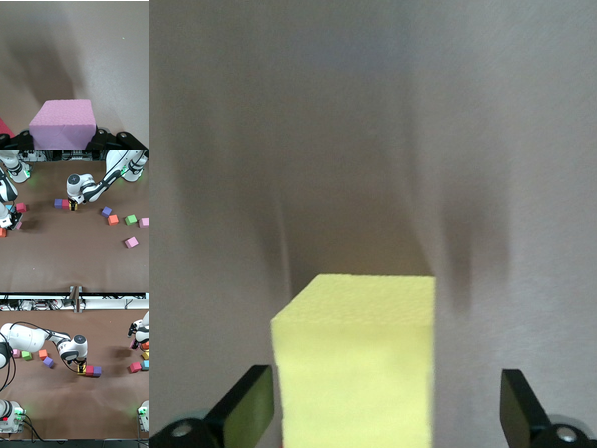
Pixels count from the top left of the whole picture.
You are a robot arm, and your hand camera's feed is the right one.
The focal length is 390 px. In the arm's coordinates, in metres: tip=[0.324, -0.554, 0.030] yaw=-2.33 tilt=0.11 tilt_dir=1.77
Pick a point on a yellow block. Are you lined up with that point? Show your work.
Yellow block: at (356, 382)
Where the gripper would land: (387, 388)
Error right in the picture ~ -0.007 m
Error up in the picture ~ 0.016 m
Picture right, in the arm's axes = (cos(yaw), sin(yaw)) = (cos(-2.33), sin(-2.33)) = (-0.688, -0.725)
Picture up, in the arm's axes = (-sin(yaw), cos(yaw)) = (0.725, -0.688)
Move = error right * picture right + error up * picture up = -0.007 * (-0.688, -0.725) + 0.016 * (0.725, -0.688) = (0.016, -0.006) m
New position = tip + move = (0.324, -0.554) + (0.016, -0.006) = (0.340, -0.560) m
Length of the move = sqrt(0.016**2 + (-0.006)**2) = 0.017 m
Lined up (within 0.02 m)? 0.017 < 0.02, so yes
